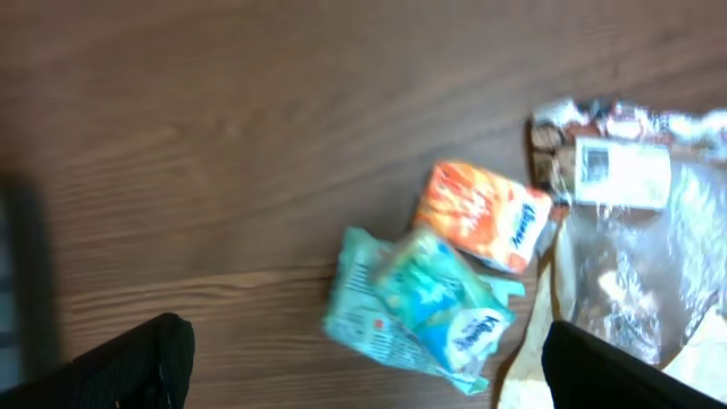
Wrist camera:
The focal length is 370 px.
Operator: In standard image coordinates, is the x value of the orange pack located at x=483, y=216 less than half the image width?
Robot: no
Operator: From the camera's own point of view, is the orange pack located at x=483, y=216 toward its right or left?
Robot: right
